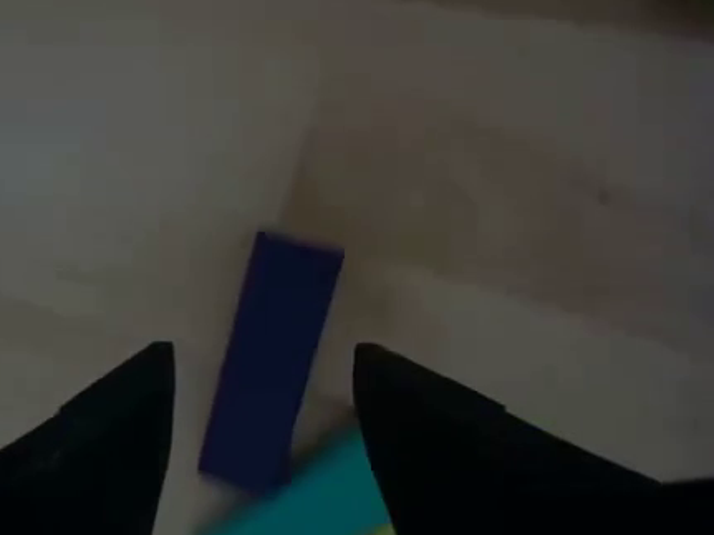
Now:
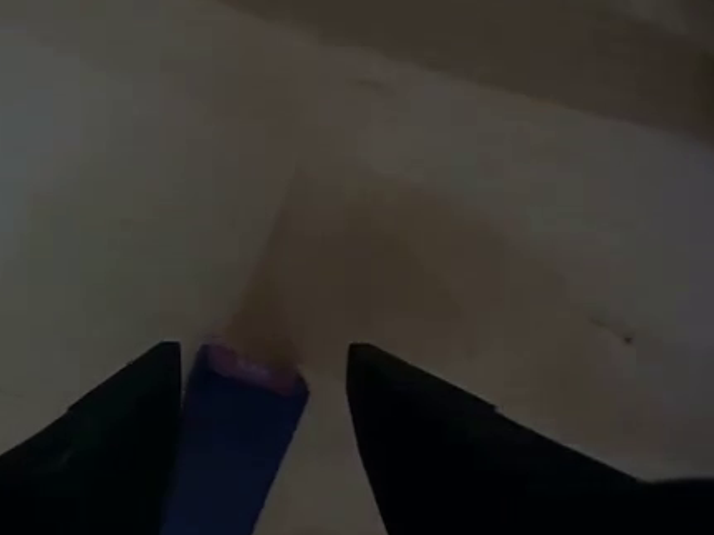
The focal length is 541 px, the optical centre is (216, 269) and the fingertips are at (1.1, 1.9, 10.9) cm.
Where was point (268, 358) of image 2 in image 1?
[311, 234]
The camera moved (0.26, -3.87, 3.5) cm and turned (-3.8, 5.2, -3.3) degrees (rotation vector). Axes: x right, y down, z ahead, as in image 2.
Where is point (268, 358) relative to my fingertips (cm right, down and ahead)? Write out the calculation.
Same point in image 1: (311, 234)
Lens distortion: small
With the camera's turn undone = (311, 234) rotated by (3.8, -5.2, 3.3) degrees = (264, 202)
Parallax in y = 202 - 358 = -156 px
Pixels from centre = 202 - 269 = -67 px
Depth = (focal length * move down - pixels from centre * move ahead) / parallax = (541 * (-3.87) - (-67) * 3.5) / (-156) = (-2093.67 - (-234.5)) / (-156) = -1859.17 / (-156) = 11.9 cm
Right of the camera = (x - centre x) * depth / focal length = (268 - 216) * 11.9 / 541 = 1.1 cm
Down from the camera = (y - centre y) * depth / focal length = (358 - 269) * 11.9 / 541 = 2.0 cm
From the fingertips = (right, down, depth) - fingertips = (1.1, 2.0, 11.9) - (1.1, 1.9, 10.9) = (0.0, 0.1, 1.0) cm
Would closing now pinch that exact spot? maybe
